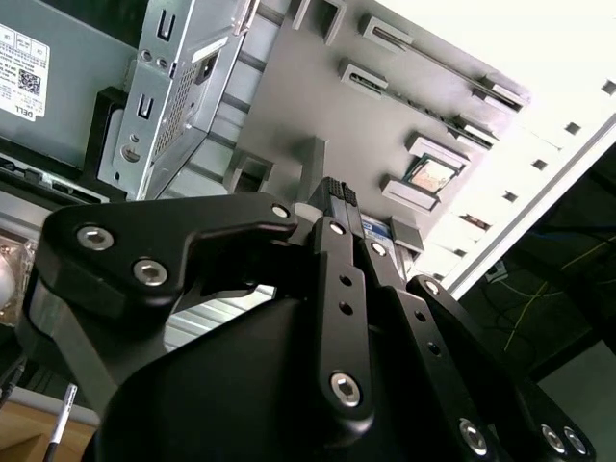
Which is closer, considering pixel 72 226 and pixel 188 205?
pixel 72 226

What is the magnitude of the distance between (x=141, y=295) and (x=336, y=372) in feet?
0.12

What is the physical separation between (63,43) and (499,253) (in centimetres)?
42.4

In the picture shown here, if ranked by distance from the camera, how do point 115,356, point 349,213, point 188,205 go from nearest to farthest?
1. point 115,356
2. point 188,205
3. point 349,213

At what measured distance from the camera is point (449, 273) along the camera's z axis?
1.443ft

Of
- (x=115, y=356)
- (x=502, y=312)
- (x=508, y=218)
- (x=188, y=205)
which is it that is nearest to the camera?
(x=115, y=356)

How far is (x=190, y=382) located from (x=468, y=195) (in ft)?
1.23

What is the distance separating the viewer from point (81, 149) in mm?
205

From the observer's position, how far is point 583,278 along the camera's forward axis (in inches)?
56.76

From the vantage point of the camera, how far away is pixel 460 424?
68mm

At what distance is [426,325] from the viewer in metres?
0.09

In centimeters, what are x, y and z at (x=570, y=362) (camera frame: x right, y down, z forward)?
(117.0, 59.2, 167.1)

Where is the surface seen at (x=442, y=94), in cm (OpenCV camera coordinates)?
(11.6, -11.5, 32.5)

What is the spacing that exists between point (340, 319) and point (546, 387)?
2116 millimetres

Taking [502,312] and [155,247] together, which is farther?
[502,312]

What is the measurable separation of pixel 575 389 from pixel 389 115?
73.47 inches

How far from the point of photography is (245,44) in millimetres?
318

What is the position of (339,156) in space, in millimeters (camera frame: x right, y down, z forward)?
(31, -69, 360)

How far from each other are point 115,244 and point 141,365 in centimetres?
2.4

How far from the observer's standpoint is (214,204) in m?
0.10

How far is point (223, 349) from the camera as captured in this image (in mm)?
70

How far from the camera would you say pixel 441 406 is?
69 mm

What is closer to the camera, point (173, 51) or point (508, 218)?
point (173, 51)
